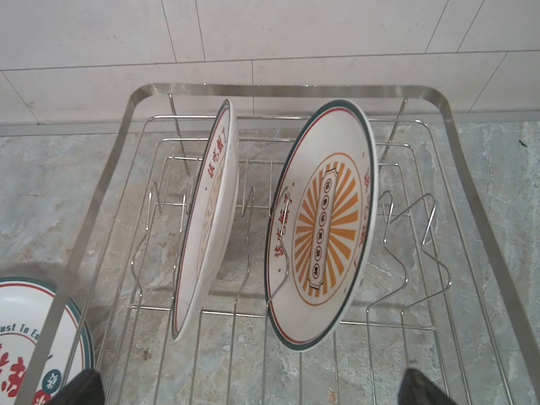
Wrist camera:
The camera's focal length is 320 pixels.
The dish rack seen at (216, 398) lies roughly 22 centimetres from the fingertips.
